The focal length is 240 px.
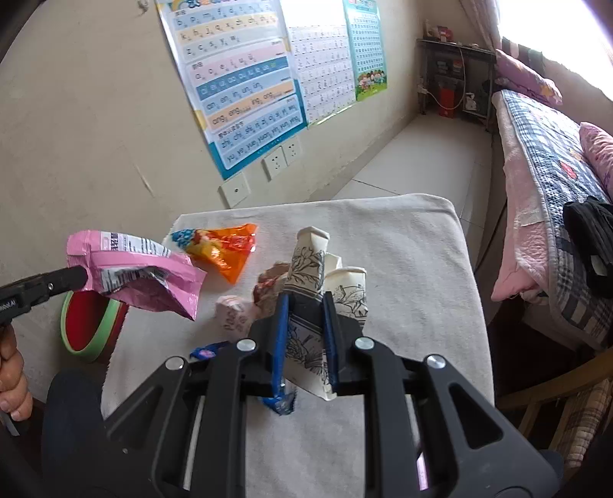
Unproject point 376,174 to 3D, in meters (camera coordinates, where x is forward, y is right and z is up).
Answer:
(1.195, 0.385, 0.359)

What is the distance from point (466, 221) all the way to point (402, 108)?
104.1cm

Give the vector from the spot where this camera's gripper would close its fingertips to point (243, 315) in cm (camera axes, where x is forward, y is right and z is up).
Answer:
(11.4, -6.9, -4.5)

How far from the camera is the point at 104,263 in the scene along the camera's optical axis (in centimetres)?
14.5

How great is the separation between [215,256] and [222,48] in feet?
1.803

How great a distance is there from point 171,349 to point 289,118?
751 millimetres

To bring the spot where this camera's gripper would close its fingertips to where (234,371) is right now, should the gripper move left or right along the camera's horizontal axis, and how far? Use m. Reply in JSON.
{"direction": "left", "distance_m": 0.023}

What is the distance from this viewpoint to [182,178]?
540mm

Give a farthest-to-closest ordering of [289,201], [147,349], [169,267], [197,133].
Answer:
1. [289,201]
2. [197,133]
3. [147,349]
4. [169,267]

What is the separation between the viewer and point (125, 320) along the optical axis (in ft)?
0.995

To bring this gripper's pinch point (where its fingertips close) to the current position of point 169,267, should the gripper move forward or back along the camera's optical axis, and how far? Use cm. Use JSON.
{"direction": "forward", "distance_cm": 7.4}

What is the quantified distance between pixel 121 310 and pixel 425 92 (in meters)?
2.296

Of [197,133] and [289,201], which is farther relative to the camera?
[289,201]

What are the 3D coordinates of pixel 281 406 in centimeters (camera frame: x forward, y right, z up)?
(18.6, -2.3, -16.0)

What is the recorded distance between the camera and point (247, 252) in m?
0.331

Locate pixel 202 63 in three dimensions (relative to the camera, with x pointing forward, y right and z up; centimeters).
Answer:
(42.4, -25.8, 44.6)

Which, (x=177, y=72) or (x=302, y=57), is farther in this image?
(x=302, y=57)

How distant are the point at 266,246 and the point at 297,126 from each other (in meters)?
0.588

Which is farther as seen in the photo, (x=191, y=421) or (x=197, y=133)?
(x=197, y=133)

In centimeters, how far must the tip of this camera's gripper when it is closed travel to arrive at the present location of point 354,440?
17.2

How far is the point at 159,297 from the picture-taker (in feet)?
0.660

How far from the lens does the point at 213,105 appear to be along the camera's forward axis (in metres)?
0.514

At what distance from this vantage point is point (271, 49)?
0.544m

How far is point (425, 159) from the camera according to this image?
4.027 feet

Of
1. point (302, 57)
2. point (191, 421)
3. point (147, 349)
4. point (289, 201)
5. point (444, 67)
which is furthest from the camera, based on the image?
point (444, 67)

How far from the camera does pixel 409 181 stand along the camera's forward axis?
3.662 feet

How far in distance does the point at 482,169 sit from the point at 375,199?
1240 millimetres
